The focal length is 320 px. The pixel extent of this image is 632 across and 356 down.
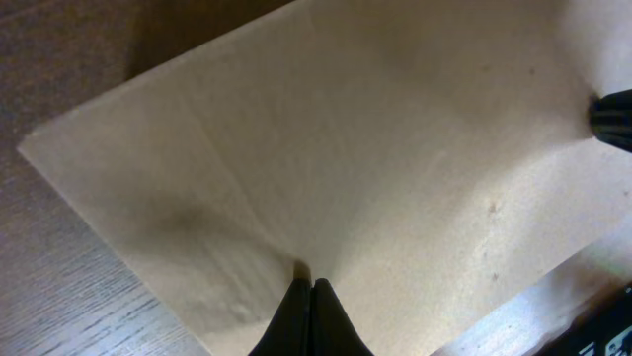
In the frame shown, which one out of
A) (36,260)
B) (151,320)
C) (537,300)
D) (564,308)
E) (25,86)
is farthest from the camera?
(564,308)

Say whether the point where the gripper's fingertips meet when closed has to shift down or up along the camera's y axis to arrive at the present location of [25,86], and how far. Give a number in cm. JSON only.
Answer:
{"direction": "up", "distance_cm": 7.4}

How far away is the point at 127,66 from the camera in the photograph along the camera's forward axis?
0.484ft

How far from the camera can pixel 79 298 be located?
0.578 ft

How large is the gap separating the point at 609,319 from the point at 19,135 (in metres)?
0.59

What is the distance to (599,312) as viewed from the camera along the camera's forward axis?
1.307 ft

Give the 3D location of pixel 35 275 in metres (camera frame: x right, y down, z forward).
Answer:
(-0.146, 0.050, 0.165)

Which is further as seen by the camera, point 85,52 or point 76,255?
point 76,255

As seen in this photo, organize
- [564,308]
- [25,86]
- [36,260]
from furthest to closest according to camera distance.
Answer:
[564,308] > [36,260] > [25,86]

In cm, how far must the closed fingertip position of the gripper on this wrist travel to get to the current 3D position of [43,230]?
15.1

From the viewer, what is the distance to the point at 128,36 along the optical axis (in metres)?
0.14

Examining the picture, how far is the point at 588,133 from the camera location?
0.13m

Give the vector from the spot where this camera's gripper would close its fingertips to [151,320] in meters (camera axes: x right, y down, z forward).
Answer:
(-0.101, 0.053, 0.100)

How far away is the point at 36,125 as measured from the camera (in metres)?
0.14

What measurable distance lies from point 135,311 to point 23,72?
0.448 feet

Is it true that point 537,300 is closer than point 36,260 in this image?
No

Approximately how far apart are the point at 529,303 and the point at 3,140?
0.44 meters

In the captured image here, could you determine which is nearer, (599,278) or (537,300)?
(537,300)

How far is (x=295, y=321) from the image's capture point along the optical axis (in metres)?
0.07

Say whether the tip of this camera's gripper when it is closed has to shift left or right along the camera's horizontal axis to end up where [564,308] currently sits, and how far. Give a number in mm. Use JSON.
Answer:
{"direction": "right", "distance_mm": 285}

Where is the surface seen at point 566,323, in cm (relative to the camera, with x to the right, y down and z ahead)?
(29.7, 17.3, 37.9)

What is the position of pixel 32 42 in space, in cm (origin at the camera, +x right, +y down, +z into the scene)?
(-12.0, -5.8, 13.4)

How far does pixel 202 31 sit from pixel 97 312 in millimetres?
167

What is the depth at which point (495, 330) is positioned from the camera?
331 millimetres

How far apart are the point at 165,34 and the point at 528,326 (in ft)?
1.42

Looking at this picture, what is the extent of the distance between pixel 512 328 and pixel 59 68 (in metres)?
0.43

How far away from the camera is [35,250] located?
16.1 cm
